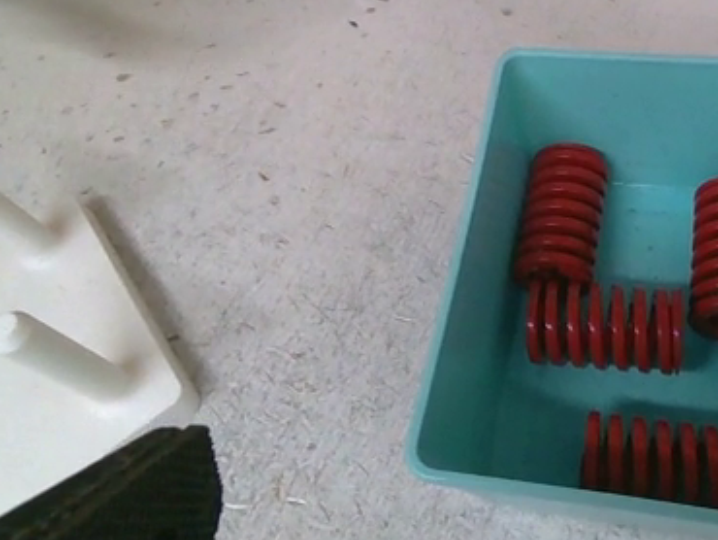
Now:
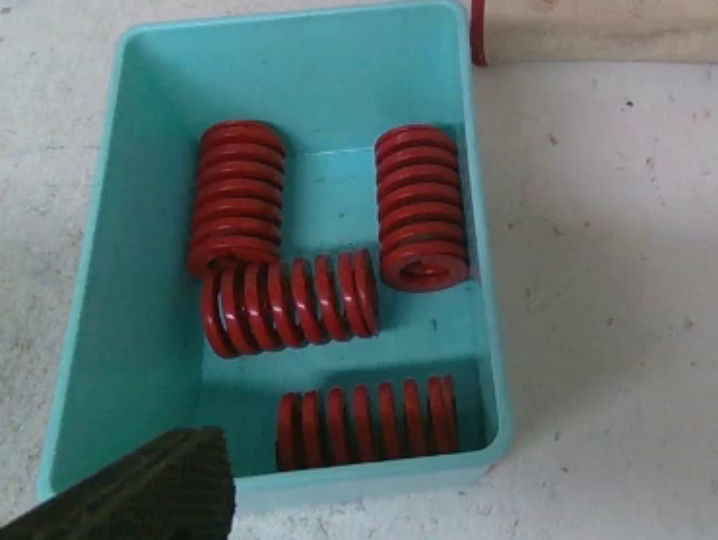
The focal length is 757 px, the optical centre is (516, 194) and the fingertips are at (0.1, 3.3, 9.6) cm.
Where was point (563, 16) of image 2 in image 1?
out of view
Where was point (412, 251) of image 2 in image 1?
out of view
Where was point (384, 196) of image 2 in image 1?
[702, 242]
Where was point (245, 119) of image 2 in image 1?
[579, 143]
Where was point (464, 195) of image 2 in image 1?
out of view
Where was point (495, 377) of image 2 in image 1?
out of view
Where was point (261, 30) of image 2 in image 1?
[621, 67]
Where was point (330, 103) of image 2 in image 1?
[661, 142]
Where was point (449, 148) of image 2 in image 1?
out of view
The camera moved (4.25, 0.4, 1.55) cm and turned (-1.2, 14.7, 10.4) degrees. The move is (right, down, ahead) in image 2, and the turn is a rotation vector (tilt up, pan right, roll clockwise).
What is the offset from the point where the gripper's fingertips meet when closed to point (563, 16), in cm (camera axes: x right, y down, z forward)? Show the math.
In image 1: out of view, so can't triangulate
Depth by eye ≈ 31.0 cm
Right of the camera = (x − centre x) × depth ÷ focal length = (563 − 516) × 31.0 ÷ 757 = 1.9 cm
Down from the camera = (y − centre y) × depth ÷ focal length = (16 − 194) × 31.0 ÷ 757 = -7.3 cm
From the fingertips = (right, down, depth) − fingertips = (1.9, -7.3, 31.0) − (0.1, 3.3, 9.6) = (1.8, -10.6, 21.4) cm
Between the fingers? no
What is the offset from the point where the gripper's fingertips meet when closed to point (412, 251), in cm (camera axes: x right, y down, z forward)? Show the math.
In image 1: out of view, so can't triangulate
Depth by eye ≈ 24.2 cm
Right of the camera = (x − centre x) × depth ÷ focal length = (412 − 516) × 24.2 ÷ 757 = -3.3 cm
Down from the camera = (y − centre y) × depth ÷ focal length = (251 − 194) × 24.2 ÷ 757 = 1.8 cm
From the fingertips = (right, down, depth) − fingertips = (-3.3, 1.8, 24.2) − (0.1, 3.3, 9.6) = (-3.4, -1.5, 14.6) cm
Between the fingers? no
